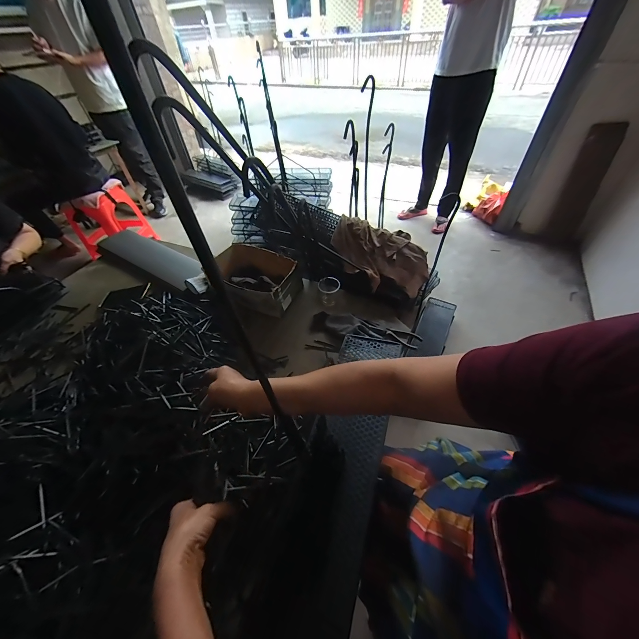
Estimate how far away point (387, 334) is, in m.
0.77
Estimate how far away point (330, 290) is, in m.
0.85
